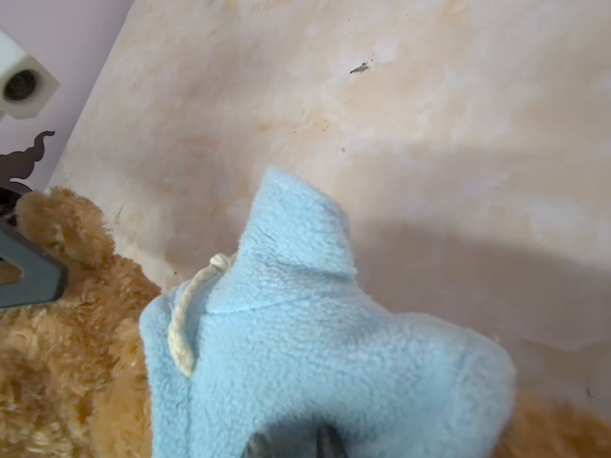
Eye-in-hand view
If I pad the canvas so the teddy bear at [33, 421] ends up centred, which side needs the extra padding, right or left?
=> Left.
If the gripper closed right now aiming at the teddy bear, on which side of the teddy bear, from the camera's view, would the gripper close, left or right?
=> Right.
